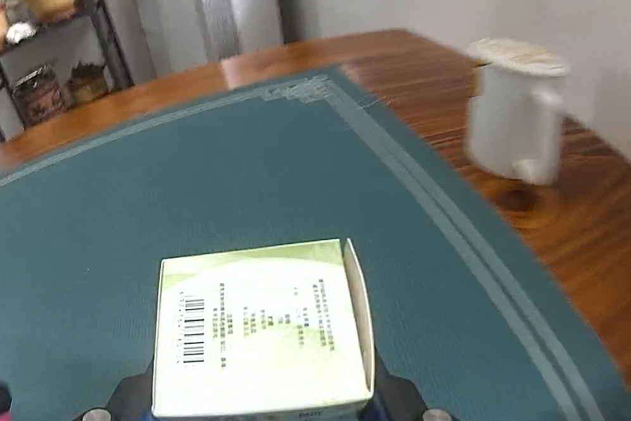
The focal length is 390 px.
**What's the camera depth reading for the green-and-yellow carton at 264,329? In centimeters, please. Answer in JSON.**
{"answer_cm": 9.1}

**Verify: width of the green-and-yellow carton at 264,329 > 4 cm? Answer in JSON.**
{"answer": true}

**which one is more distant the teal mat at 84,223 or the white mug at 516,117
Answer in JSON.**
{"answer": "teal mat"}

